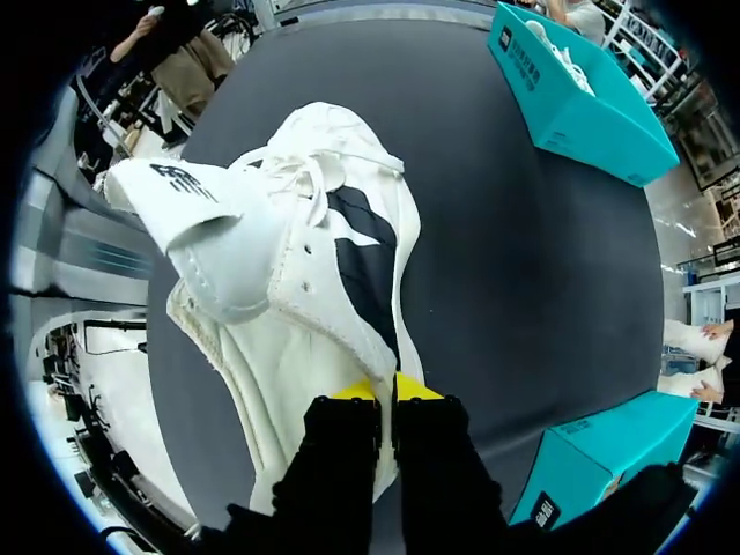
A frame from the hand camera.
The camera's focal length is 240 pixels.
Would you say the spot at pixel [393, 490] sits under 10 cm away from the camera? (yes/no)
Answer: no
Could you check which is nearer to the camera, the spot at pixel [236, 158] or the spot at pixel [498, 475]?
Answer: the spot at pixel [498, 475]
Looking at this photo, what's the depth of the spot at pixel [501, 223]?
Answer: That's 26.4 cm.
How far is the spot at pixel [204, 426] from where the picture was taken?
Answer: The spot at pixel [204, 426] sits about 24.8 cm away.
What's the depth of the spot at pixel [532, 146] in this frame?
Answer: Looks like 27.6 cm.
